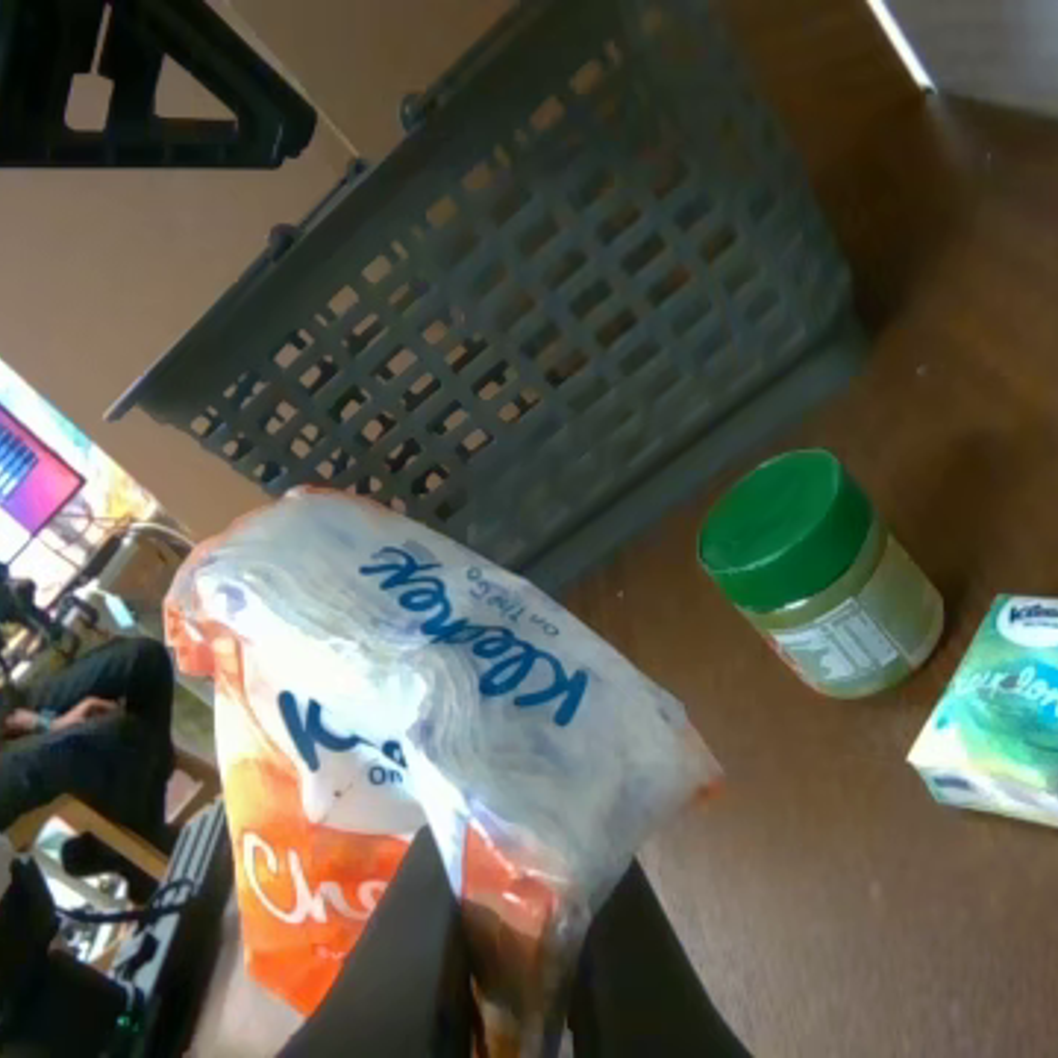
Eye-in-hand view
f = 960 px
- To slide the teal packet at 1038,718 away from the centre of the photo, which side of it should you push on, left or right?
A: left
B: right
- A: left
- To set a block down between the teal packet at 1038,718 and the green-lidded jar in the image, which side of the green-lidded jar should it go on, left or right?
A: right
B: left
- A: right
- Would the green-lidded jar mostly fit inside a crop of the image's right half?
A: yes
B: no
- A: yes
